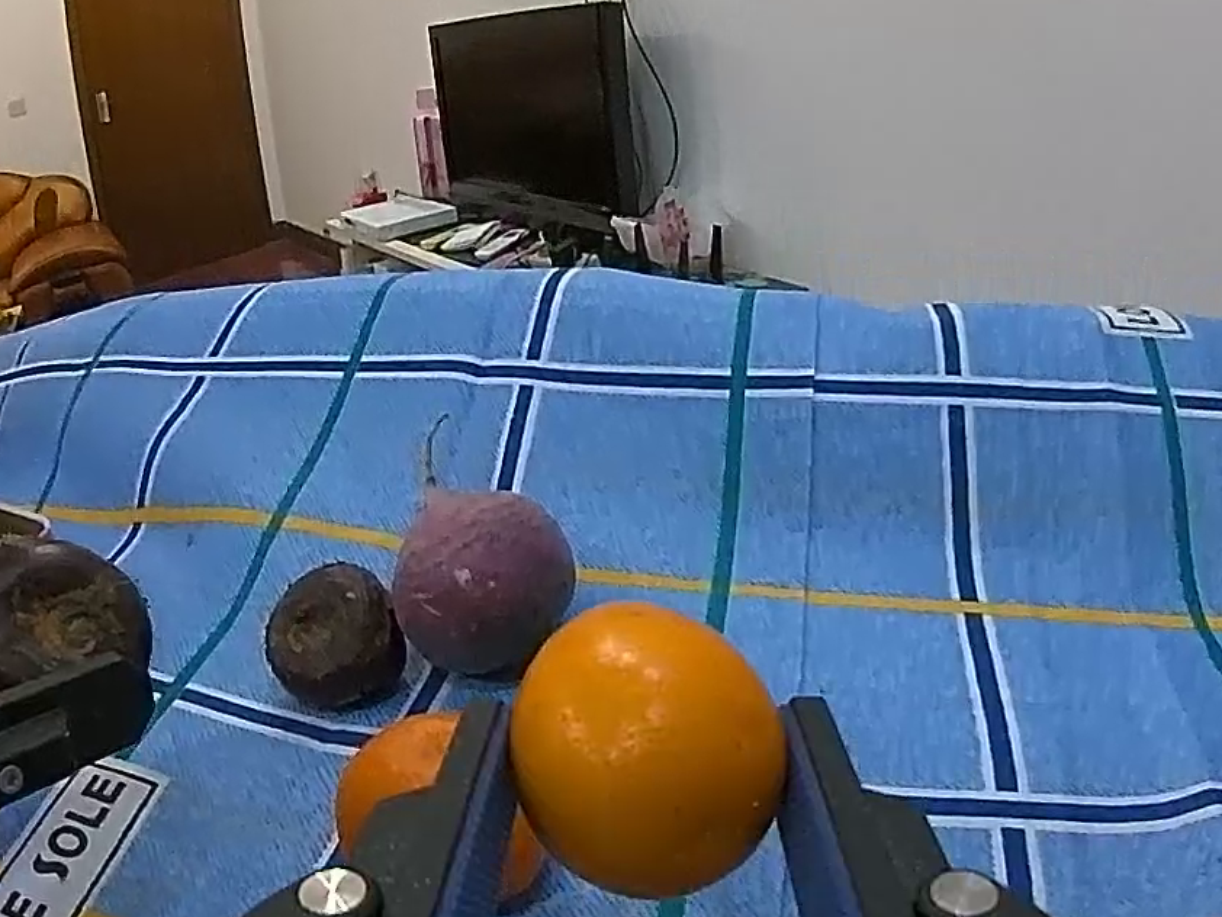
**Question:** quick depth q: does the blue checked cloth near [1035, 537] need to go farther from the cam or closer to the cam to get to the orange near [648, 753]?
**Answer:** closer

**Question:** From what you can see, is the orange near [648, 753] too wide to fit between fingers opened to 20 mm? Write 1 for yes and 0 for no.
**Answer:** 1

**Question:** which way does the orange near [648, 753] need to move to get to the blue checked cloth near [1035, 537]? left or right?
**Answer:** right

